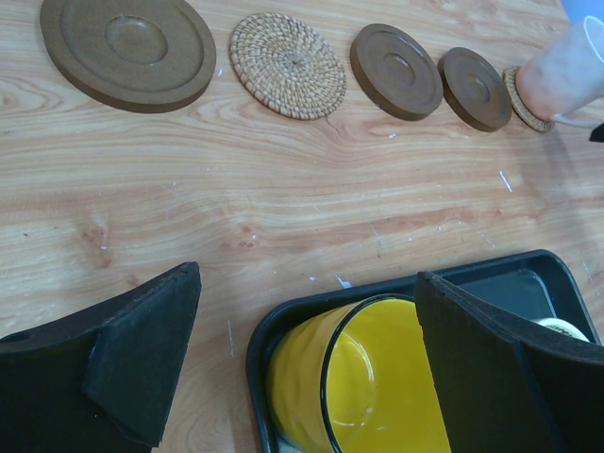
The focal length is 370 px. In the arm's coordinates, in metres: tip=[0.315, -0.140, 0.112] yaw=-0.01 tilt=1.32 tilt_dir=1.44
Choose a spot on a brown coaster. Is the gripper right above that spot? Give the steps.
Brown coaster: at (142, 56)
Where the gripper would land: (240, 316)
Gap right in the image ≈ -0.092 m
Gap up in the image ≈ 0.166 m
Image right, in the arm's axes = (cos(yaw), sin(yaw)) = (cos(-0.01), sin(-0.01)) = (1.000, -0.010)
Image up, in the arm's axes = (-sin(yaw), cos(yaw)) = (0.010, 1.000)
Move = gap right * image right + gap up * image up = -0.092 * (1.000, -0.010) + 0.166 * (0.010, 1.000) = (-0.090, 0.167) m
New position = tip + move = (0.315, -0.140) + (-0.090, 0.167) = (0.225, 0.027) m
Length of the move = sqrt((-0.090)^2 + 0.167^2) = 0.190 m
Lined up (within 0.02 m)? 0.190 >= 0.02, so no
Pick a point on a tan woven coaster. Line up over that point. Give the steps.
Tan woven coaster: at (284, 61)
Where the gripper would land: (240, 316)
Gap right in the image ≈ 0.013 m
Gap up in the image ≈ 0.213 m
Image right, in the arm's axes = (cos(yaw), sin(yaw)) = (cos(-0.01), sin(-0.01)) = (1.000, -0.010)
Image up, in the arm's axes = (-sin(yaw), cos(yaw)) = (0.010, 1.000)
Move = gap right * image right + gap up * image up = 0.013 * (1.000, -0.010) + 0.213 * (0.010, 1.000) = (0.015, 0.213) m
New position = tip + move = (0.315, -0.140) + (0.015, 0.213) = (0.330, 0.073) m
Length of the move = sqrt(0.015^2 + 0.213^2) = 0.214 m
Lined up before the move (within 0.02 m)? 0.214 >= 0.02, so no
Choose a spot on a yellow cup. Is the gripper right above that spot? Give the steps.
Yellow cup: at (351, 386)
Where the gripper would land: (240, 316)
Gap right in the image ≈ 0.078 m
Gap up in the image ≈ -0.039 m
Image right, in the arm's axes = (cos(yaw), sin(yaw)) = (cos(-0.01), sin(-0.01)) = (1.000, -0.010)
Image up, in the arm's axes = (-sin(yaw), cos(yaw)) = (0.010, 1.000)
Move = gap right * image right + gap up * image up = 0.078 * (1.000, -0.010) + (-0.039) * (0.010, 1.000) = (0.078, -0.040) m
New position = tip + move = (0.315, -0.140) + (0.078, -0.040) = (0.393, -0.180) m
Length of the move = sqrt(0.078^2 + (-0.040)^2) = 0.088 m
Lined up (within 0.02 m)? 0.088 >= 0.02, so no
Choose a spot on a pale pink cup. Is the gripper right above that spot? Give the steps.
Pale pink cup: at (561, 79)
Where the gripper would land: (240, 316)
Gap right in the image ≈ 0.333 m
Gap up in the image ≈ 0.295 m
Image right, in the arm's axes = (cos(yaw), sin(yaw)) = (cos(-0.01), sin(-0.01)) = (1.000, -0.010)
Image up, in the arm's axes = (-sin(yaw), cos(yaw)) = (0.010, 1.000)
Move = gap right * image right + gap up * image up = 0.333 * (1.000, -0.010) + 0.295 * (0.010, 1.000) = (0.336, 0.292) m
New position = tip + move = (0.315, -0.140) + (0.336, 0.292) = (0.651, 0.152) m
Length of the move = sqrt(0.336^2 + 0.292^2) = 0.445 m
Lined up (within 0.02 m)? 0.445 >= 0.02, so no
